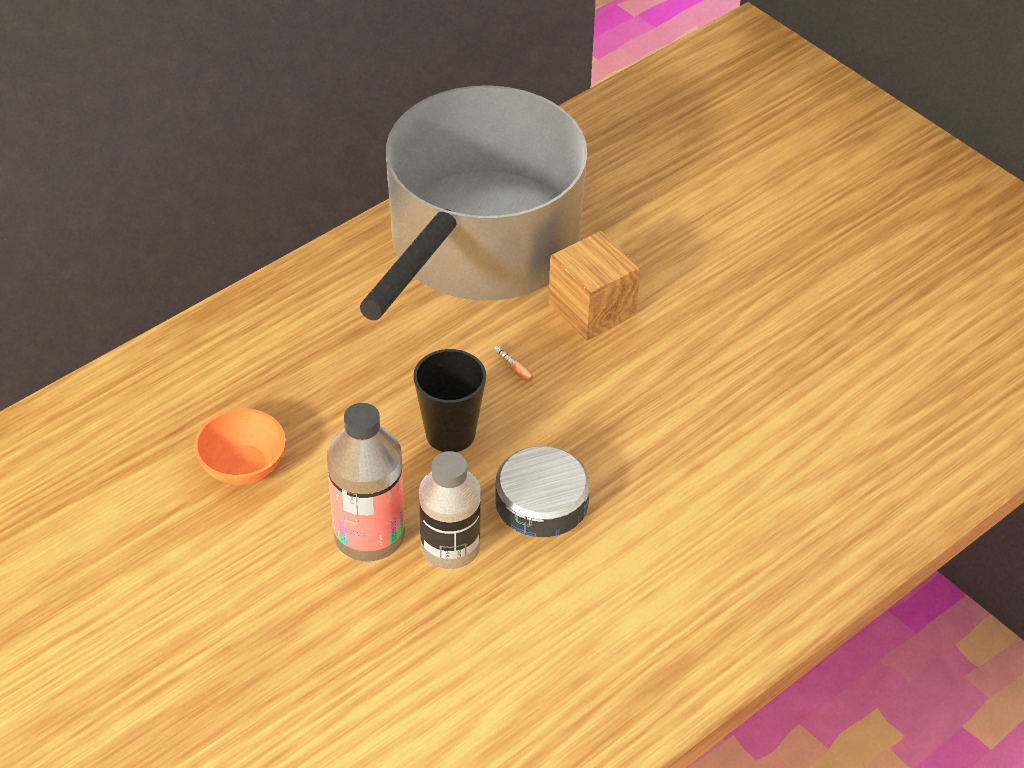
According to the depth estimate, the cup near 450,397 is 6 ft from the camera.
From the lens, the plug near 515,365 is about 6 ft away.
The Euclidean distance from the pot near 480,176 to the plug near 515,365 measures 1 ft.
